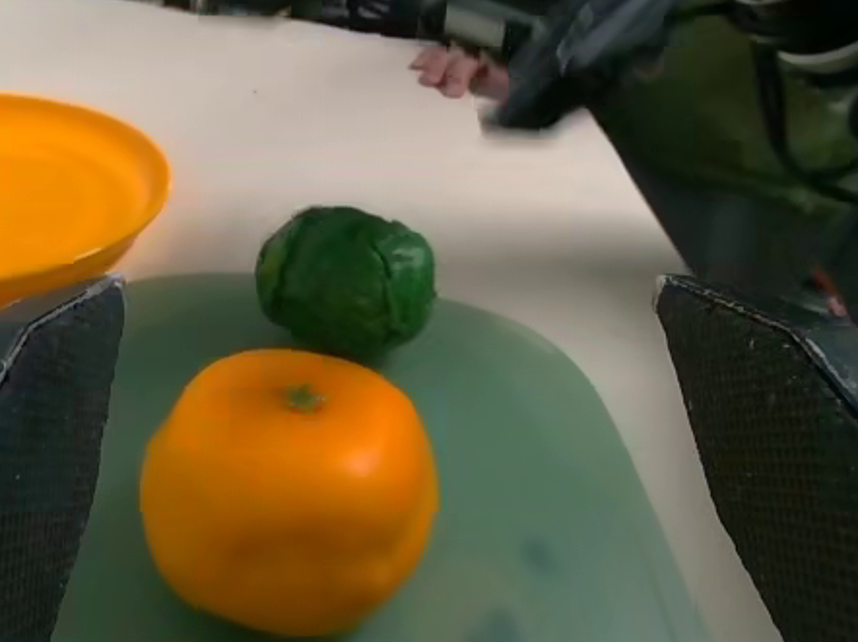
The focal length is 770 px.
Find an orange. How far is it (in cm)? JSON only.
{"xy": [288, 485], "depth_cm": 16.2}
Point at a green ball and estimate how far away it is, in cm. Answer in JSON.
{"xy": [346, 280], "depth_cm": 25.5}
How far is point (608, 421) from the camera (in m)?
0.268
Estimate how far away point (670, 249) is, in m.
0.400
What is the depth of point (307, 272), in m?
0.257
